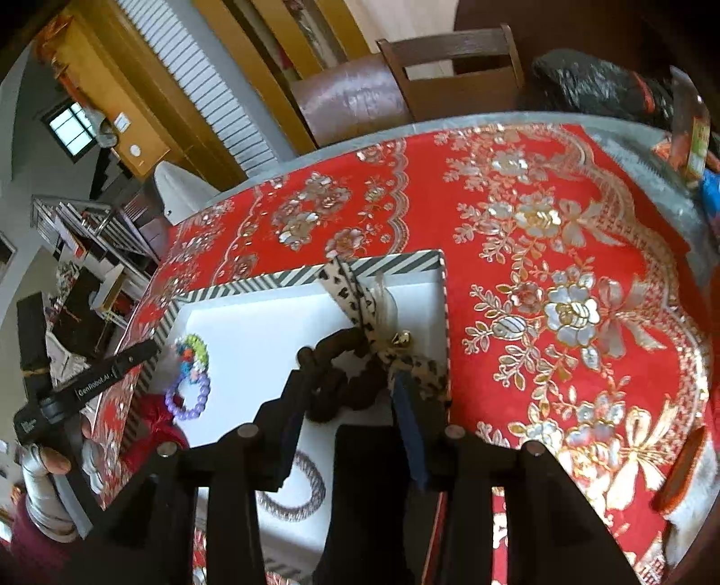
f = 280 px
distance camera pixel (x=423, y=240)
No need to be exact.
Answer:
It's roughly 242 mm from the lens.
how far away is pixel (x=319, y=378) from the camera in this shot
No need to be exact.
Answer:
I'd say 174 mm.
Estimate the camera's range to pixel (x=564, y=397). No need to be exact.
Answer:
Its depth is about 126 mm.
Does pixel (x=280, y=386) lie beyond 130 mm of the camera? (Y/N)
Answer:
Y
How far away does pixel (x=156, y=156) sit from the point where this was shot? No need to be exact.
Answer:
That's 868 mm.
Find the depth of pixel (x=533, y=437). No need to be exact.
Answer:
It's about 124 mm away.
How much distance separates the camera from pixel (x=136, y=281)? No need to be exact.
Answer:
It's 2056 mm away.
